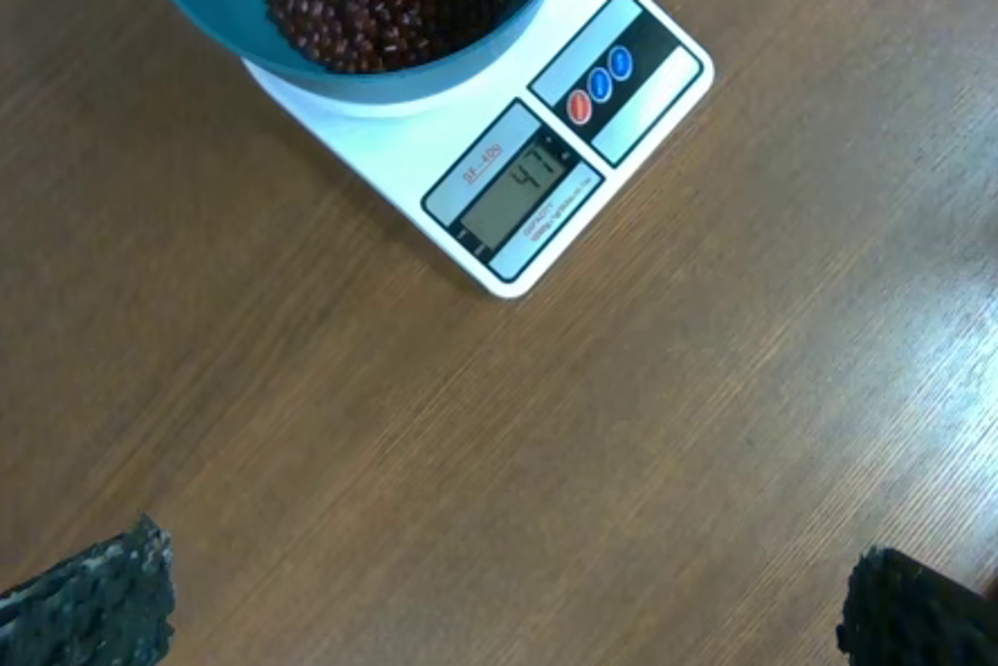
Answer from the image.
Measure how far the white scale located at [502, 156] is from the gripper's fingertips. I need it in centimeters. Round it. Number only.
26
